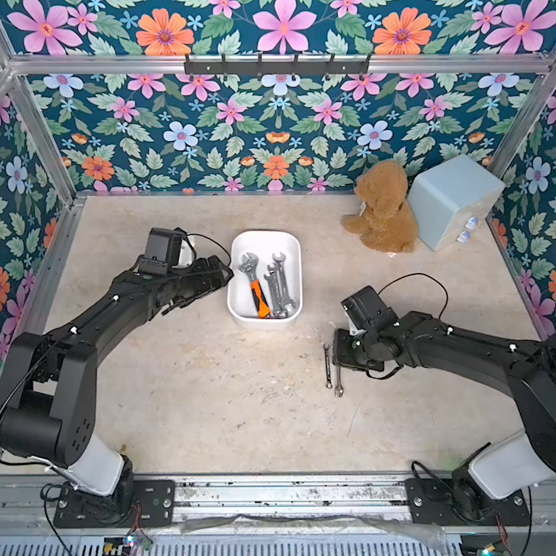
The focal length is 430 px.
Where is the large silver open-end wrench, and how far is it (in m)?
(286, 305), 0.985 m
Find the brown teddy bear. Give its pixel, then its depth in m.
(385, 221), 1.041 m
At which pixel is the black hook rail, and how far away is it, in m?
(258, 67), 0.940 m
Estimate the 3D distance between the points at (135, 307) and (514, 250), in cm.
99.8
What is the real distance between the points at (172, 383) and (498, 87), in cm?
99.3
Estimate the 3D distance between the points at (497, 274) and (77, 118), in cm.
110.6
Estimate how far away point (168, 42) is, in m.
0.933
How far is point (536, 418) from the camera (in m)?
0.462
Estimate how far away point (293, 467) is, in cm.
79.4
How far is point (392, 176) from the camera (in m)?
0.988
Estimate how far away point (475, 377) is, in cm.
55.6
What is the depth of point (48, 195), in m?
1.178
